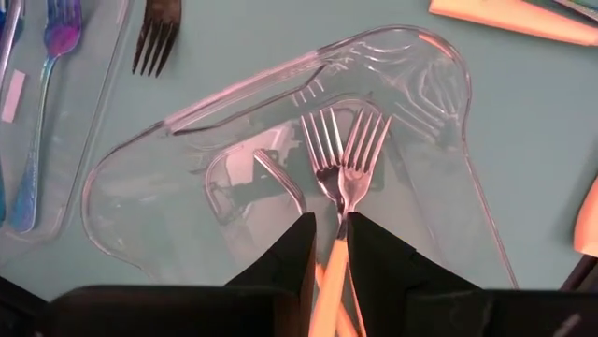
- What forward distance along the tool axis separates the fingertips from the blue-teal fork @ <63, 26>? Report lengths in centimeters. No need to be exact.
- 14 cm
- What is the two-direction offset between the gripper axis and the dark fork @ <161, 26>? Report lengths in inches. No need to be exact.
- left by 4 in, then up by 3 in
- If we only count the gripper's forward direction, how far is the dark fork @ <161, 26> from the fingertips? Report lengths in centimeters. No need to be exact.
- 14 cm
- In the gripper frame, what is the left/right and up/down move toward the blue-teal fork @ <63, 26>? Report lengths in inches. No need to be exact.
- left by 7 in, then up by 3 in
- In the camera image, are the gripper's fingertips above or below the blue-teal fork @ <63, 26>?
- below
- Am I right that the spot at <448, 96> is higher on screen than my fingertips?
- yes
